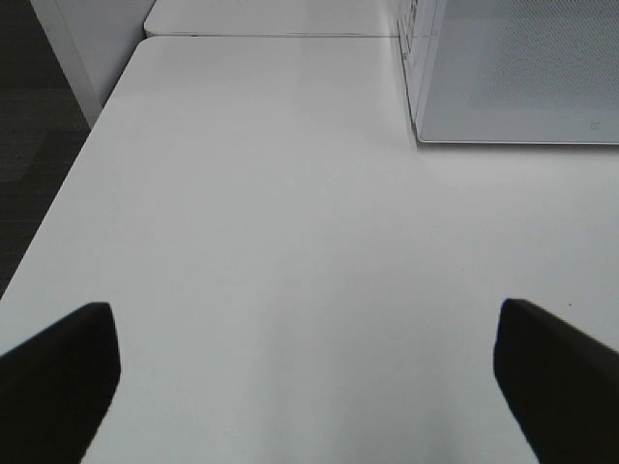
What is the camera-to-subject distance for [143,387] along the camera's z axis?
0.357m

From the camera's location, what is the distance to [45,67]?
2.084m

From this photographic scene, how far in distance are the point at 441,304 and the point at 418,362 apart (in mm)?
57

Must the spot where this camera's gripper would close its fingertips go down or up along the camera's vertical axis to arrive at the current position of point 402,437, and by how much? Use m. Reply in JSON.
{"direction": "down", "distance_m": 0.123}

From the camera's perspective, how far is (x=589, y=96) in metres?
0.459

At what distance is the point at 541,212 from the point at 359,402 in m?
0.257

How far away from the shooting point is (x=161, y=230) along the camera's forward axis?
0.460m

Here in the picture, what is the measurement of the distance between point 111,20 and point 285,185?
1.131 feet

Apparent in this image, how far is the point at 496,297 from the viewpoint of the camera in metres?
0.401

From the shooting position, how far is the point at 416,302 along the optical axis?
40.0 cm

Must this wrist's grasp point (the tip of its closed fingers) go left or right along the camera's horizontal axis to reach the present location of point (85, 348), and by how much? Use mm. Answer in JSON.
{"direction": "left", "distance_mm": 48}

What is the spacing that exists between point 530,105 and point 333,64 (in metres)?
0.269

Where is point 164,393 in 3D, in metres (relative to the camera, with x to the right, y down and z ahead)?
(-0.105, 0.135, 0.353)

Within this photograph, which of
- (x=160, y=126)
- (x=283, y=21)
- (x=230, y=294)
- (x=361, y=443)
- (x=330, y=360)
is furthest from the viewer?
(x=283, y=21)

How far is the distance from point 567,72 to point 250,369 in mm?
382

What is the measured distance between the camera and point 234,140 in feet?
1.794

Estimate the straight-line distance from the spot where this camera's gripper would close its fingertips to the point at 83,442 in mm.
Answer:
54

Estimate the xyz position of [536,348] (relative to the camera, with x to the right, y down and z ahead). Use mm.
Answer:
(49, 29, 103)

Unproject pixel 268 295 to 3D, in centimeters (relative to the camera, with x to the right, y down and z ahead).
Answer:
(-3.4, 7.2, 40.8)

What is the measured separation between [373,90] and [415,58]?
93 millimetres

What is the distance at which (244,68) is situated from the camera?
2.113 feet

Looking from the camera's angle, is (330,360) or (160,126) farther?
(160,126)

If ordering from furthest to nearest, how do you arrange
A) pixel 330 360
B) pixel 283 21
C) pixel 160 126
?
pixel 283 21 → pixel 160 126 → pixel 330 360

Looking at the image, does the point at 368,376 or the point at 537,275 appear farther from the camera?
the point at 537,275

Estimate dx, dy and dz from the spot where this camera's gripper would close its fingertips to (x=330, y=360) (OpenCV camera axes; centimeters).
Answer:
(1.7, 8.3, 24.7)

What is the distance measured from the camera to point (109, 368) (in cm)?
11.5

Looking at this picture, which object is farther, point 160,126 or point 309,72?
point 309,72
